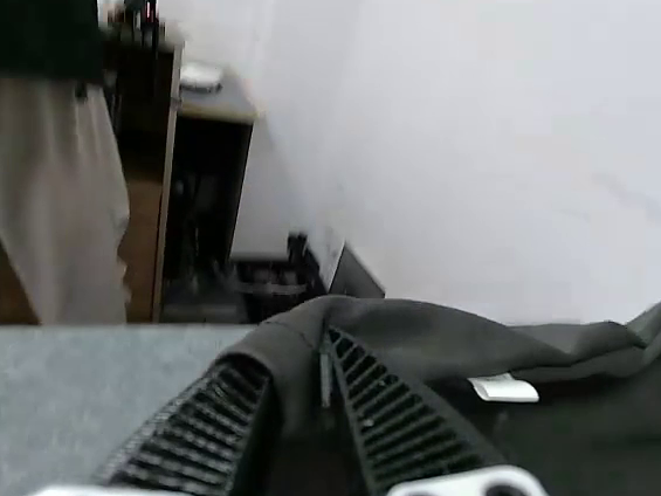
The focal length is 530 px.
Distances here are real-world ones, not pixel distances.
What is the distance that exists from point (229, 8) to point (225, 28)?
0.174 ft

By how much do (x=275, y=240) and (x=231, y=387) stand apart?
5.357ft

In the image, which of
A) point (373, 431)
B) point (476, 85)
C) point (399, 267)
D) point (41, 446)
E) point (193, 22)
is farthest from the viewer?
point (193, 22)

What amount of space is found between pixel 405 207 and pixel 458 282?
216mm

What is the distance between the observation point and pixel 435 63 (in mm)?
1007

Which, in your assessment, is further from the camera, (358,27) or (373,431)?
(358,27)

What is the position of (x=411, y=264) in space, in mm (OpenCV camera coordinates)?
(173, 36, 1141)

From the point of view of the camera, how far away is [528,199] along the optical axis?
843mm

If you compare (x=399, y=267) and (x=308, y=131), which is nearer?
(x=399, y=267)

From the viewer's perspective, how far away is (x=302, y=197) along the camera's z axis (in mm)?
1589

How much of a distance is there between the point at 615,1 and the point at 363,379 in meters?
0.76

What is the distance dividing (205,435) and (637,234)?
736 millimetres

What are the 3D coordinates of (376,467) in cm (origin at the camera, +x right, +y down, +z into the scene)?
(0.7, 3.4, 8.4)

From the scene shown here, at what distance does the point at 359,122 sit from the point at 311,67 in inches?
10.05

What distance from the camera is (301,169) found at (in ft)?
5.11

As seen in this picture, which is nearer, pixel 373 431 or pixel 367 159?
pixel 373 431

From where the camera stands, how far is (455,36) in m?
0.95

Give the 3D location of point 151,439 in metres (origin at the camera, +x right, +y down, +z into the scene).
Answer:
(-0.029, 0.031, 0.087)

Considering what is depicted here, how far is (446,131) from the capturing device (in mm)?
999

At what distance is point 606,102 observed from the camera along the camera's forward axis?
709 mm

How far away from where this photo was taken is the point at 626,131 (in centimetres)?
69.0

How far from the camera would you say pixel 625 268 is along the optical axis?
71.1 centimetres

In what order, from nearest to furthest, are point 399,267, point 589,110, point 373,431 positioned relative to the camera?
point 373,431, point 589,110, point 399,267
